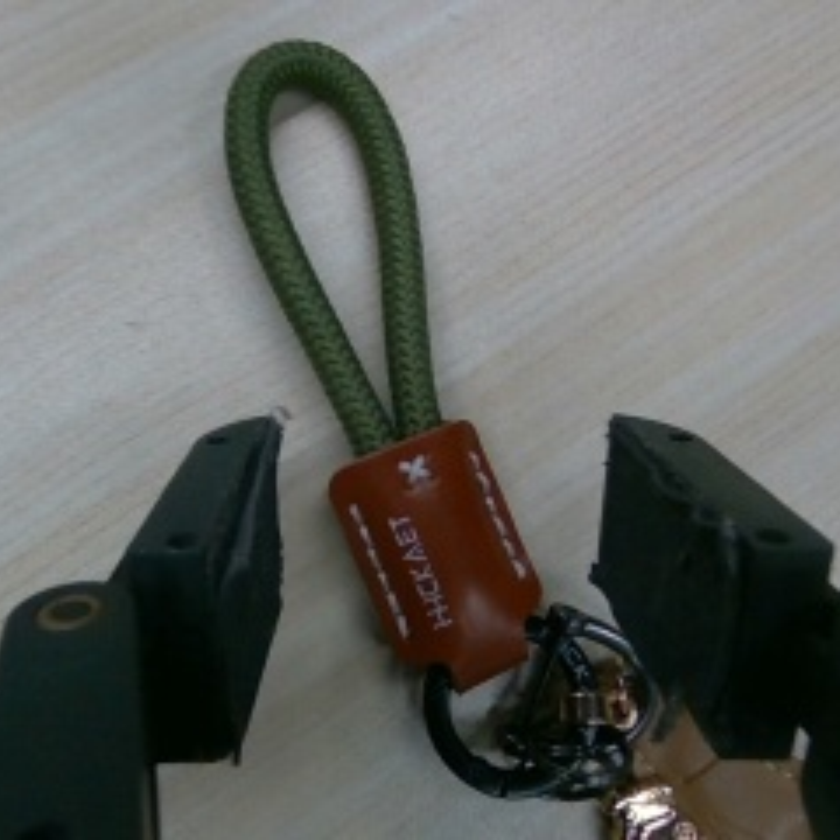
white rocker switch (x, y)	White rocker switch not visible
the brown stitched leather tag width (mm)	25
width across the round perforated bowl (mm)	Round perforated bowl not found
